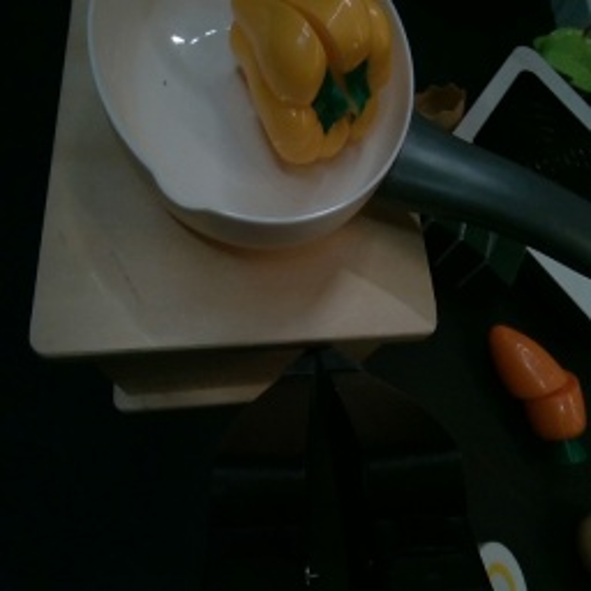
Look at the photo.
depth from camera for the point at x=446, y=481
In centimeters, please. 7.1 cm
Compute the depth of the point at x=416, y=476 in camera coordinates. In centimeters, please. 7.1 cm
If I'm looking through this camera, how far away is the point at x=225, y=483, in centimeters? 7.1 cm
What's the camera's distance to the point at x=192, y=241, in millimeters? 125 mm
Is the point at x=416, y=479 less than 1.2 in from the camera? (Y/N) N
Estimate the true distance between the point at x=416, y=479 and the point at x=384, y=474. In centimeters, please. 0.6 cm
